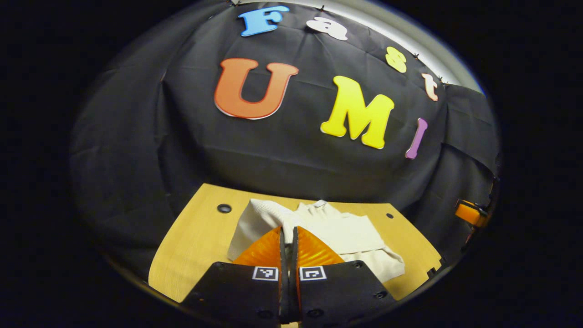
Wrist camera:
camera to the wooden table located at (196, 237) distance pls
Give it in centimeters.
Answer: ~26.8 cm
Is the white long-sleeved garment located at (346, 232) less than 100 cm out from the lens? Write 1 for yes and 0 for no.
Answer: 1
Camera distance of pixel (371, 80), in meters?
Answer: ~0.462 m
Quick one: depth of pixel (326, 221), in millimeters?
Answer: ~504 mm
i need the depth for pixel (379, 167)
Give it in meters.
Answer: ~0.646 m
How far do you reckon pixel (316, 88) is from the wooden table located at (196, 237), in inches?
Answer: ~26.4 in
